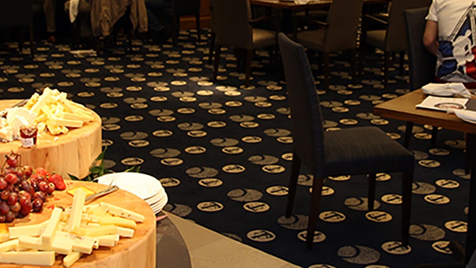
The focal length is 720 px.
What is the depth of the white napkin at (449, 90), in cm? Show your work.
Opposite edges: (421, 88), (469, 90)
Actual size: about 22.6 cm
Apparent size = sqrt((469 - 421)^2 + (90 - 88)^2) = 48 px
Distance = focal length * actual size / apparent size = 720 * 22.6 / 48 = 339.0 cm
